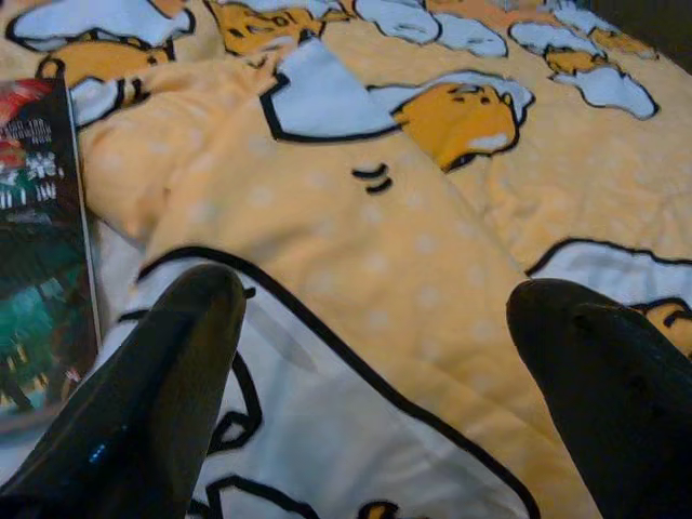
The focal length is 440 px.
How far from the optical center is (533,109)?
427mm

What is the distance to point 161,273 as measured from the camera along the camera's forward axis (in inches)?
7.28

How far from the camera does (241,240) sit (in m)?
0.196

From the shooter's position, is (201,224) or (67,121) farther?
(67,121)

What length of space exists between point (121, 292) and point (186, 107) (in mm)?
126

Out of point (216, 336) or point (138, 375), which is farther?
point (216, 336)

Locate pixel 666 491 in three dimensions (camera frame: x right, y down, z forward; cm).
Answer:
(4.4, 3.3, 6.1)

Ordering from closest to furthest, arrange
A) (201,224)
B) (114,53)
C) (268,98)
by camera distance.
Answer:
(201,224) → (268,98) → (114,53)

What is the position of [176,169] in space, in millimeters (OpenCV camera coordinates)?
(-89, -45, 230)

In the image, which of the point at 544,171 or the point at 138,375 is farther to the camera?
the point at 544,171

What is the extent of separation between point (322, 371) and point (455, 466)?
8.6 centimetres

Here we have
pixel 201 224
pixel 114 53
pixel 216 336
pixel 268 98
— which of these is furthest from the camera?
pixel 114 53

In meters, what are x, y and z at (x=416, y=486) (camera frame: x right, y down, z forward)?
(0.035, 0.115, 0.220)

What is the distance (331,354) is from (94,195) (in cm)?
15.4

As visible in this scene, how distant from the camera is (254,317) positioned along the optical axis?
0.194m

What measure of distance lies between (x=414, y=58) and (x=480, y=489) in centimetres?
40.6

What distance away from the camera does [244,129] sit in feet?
0.718

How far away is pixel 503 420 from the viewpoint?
217 mm

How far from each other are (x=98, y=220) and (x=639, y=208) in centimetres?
38.7

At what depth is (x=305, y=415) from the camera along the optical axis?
199 mm

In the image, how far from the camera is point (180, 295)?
8.0 cm

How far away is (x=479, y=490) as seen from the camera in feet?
0.742

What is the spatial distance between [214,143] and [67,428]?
0.596 feet
